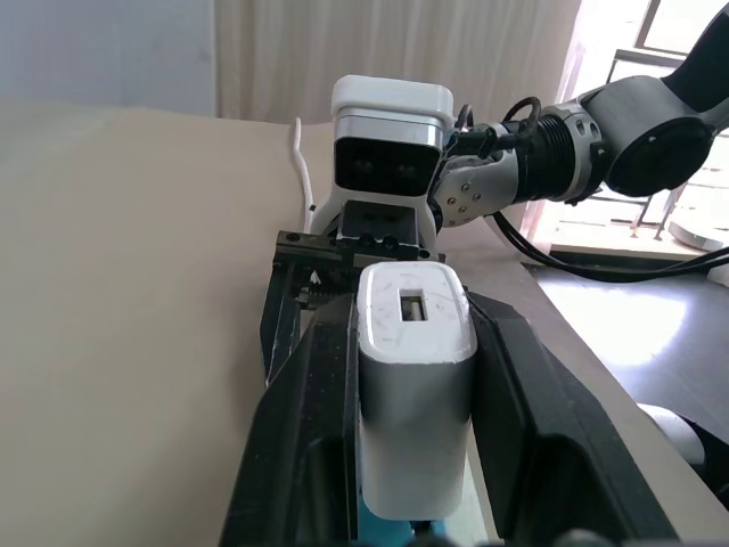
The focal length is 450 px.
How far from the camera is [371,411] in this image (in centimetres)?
8.4

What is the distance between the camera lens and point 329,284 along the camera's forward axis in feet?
0.66

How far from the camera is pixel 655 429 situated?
206 millimetres

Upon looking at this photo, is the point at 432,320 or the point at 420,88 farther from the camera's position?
the point at 420,88

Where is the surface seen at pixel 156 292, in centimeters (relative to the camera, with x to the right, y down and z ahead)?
(-11.2, 0.9, 24.2)

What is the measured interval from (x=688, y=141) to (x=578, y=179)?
68 mm

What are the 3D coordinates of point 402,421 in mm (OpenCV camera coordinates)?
(7, 27, 84)

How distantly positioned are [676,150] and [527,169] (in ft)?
0.30

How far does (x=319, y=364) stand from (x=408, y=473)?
39mm

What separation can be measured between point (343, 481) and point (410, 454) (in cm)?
3.0

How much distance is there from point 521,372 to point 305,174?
39.6 cm

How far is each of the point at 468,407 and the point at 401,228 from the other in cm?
12.3

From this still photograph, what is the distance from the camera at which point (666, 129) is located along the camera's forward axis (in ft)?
0.90

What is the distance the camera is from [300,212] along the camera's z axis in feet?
1.22

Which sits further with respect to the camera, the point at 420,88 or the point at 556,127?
the point at 556,127

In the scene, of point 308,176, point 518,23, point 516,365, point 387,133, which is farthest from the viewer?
point 518,23

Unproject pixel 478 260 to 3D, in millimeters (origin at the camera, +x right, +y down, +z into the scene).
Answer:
(85, -11, 332)

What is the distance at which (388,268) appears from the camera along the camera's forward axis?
0.10m

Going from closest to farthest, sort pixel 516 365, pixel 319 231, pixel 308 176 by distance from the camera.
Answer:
pixel 516 365 < pixel 319 231 < pixel 308 176

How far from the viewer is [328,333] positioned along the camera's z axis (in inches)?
3.07

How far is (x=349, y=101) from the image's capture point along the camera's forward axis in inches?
6.26

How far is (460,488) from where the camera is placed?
0.10m

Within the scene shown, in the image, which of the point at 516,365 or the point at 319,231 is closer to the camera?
the point at 516,365
